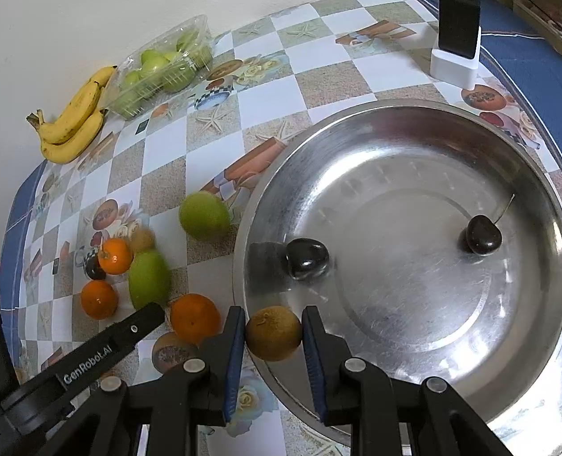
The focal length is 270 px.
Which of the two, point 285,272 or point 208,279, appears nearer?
point 285,272

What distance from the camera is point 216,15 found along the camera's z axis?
0.34 m

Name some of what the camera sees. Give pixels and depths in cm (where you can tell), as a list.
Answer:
- brown fruit (274,333): 10.6 cm
- steel bowl (539,188)

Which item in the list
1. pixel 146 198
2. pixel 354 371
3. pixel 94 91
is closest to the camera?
pixel 354 371

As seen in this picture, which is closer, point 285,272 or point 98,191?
point 285,272

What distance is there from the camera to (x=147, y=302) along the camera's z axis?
0.20 m

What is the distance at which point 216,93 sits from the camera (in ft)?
0.97

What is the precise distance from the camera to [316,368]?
0.08 m

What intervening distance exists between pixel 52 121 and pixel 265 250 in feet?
1.98

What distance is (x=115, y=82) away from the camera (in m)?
0.34

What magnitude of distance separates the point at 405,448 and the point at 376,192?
0.17 metres

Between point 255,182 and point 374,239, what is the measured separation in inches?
4.33

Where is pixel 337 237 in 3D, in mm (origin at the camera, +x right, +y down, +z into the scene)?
(41, 6, 192)

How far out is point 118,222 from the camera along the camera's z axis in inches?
11.01

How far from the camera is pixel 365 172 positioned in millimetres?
201

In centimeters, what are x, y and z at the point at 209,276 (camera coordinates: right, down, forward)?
(-5.8, 3.9, 21.5)

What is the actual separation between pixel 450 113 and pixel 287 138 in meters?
0.14

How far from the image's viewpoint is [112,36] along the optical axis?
1.035ft
